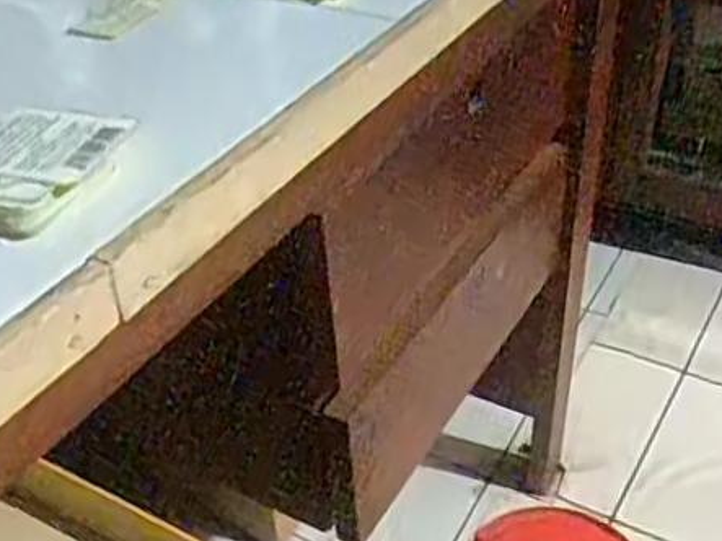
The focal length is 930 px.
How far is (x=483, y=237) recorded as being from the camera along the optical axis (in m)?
0.975

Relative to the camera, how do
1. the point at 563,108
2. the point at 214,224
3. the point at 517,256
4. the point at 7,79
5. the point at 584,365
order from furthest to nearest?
the point at 584,365 → the point at 517,256 → the point at 563,108 → the point at 7,79 → the point at 214,224

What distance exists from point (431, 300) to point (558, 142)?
0.254 metres

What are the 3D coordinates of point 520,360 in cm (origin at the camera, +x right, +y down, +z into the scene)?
(19.2, 10.9, 111.6)

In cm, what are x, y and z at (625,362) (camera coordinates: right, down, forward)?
(39.1, 13.7, 137.7)

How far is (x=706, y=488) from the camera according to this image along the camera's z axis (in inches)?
48.46

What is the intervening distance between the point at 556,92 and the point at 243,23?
30.7 cm

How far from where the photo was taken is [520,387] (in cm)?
113.9

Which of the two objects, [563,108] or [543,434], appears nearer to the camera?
[563,108]

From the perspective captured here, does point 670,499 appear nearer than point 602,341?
Yes

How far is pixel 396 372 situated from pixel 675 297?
59.8 cm

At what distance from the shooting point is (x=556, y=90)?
2.690 ft

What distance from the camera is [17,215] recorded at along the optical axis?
1.140ft

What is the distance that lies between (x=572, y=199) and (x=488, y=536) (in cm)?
39.6

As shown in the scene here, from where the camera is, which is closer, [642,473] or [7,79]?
[7,79]

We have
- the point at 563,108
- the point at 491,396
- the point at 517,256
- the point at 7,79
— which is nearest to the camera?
the point at 7,79

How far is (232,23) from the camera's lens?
65.1 centimetres

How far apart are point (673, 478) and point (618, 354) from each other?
0.708 feet

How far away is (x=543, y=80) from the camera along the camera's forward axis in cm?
79.5

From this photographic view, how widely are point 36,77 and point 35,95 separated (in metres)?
0.012

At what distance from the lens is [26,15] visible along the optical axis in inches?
24.38

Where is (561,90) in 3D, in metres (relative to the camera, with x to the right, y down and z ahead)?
(0.175, -0.157, 0.818)

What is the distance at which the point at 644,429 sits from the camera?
1.276 m
